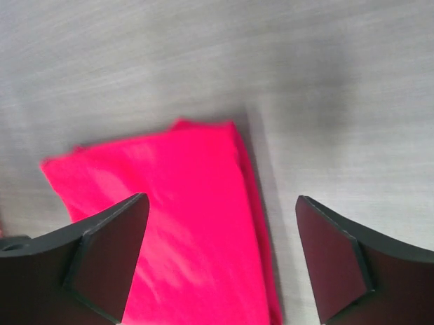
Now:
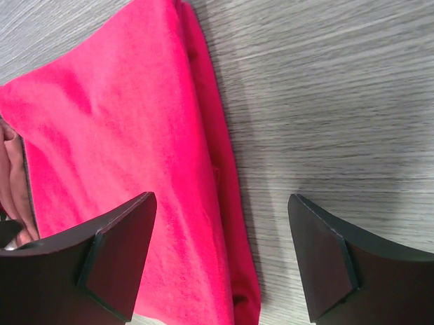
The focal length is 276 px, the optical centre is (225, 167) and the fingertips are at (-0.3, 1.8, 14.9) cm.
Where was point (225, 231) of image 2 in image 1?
[265, 279]
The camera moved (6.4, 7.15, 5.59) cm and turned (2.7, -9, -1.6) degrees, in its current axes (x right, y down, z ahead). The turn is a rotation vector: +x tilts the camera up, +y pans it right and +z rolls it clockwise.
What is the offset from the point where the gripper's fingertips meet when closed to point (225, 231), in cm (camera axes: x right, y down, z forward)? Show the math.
Match in image 1: (265, 279)
Lens distortion: small
Without the rotation = (265, 279) rotated by (-2.7, 9, 1.6) degrees = (308, 301)
Shift in x = 308 - 225 = 83 px
Pixels from centre = 308 - 225 = 83 px
Depth = (focal length · move right - pixels from centre · move ahead) / shift = (276 · 6.4 - 83 · 5.59) / 83 = (1766.4 - 463.97) / 83 = 1302.43 / 83 = 15.7 cm
Right of the camera = (x - centre x) · depth / focal length = (225 - 225) · 15.7 / 276 = 0.0 cm
Down from the camera = (y - centre y) · depth / focal length = (231 - 167) · 15.7 / 276 = 3.6 cm
Offset = (right, down, depth) - fingertips = (0.0, 3.6, 15.7) - (-0.3, 1.8, 14.9) = (0.3, 1.8, 0.8) cm
Would closing now pinch that exact spot? no
